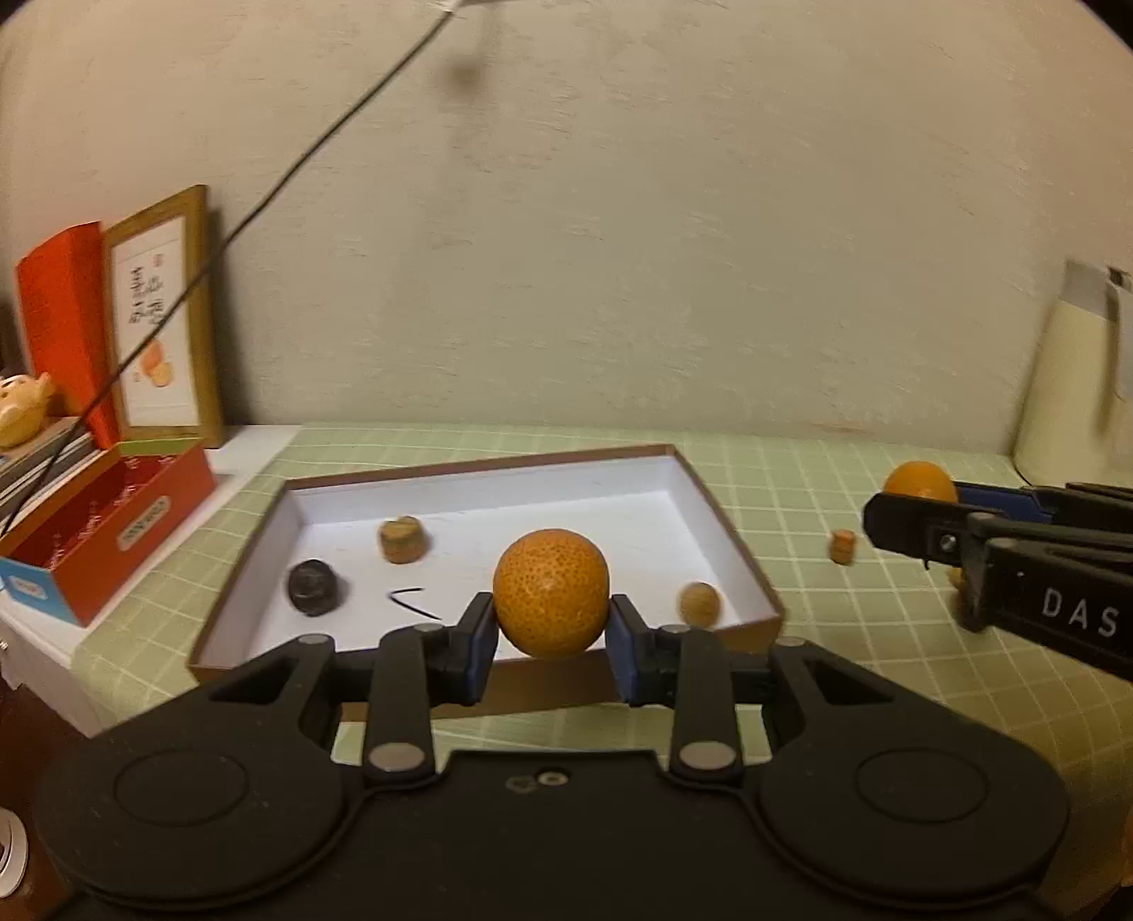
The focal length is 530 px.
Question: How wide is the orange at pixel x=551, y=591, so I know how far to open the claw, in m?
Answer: Approximately 0.032 m

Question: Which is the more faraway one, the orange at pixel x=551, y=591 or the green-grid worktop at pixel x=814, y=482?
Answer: The green-grid worktop

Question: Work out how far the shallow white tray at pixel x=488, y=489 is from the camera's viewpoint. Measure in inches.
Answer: Approximately 16.8 in

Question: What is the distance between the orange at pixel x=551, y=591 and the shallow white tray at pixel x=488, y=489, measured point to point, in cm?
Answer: Approximately 29.7 cm

